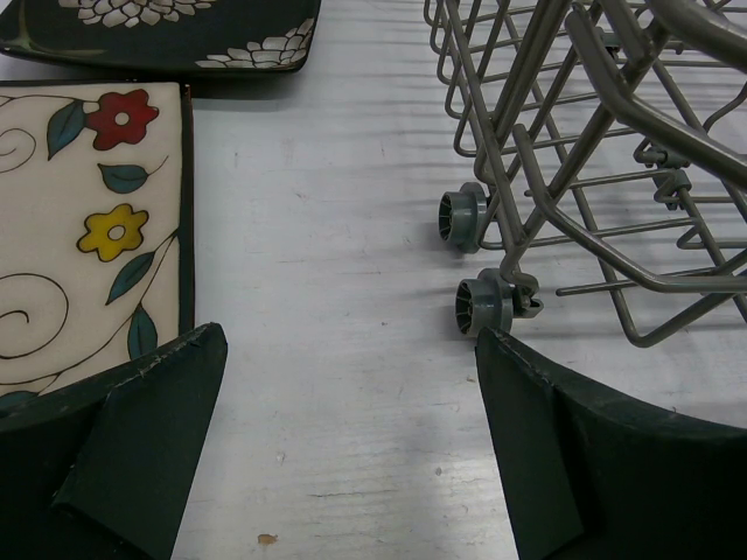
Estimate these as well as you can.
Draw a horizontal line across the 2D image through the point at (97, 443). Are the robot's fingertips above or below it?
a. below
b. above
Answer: b. above
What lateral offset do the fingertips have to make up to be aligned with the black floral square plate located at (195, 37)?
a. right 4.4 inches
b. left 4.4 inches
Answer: b. left 4.4 inches
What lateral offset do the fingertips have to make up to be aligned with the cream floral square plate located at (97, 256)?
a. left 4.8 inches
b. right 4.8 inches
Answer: a. left 4.8 inches
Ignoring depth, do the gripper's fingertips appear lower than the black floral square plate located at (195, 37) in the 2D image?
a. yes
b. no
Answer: a. yes
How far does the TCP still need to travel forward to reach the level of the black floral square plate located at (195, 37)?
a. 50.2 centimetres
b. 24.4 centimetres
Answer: b. 24.4 centimetres
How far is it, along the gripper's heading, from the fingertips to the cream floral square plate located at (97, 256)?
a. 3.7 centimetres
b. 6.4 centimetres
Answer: b. 6.4 centimetres
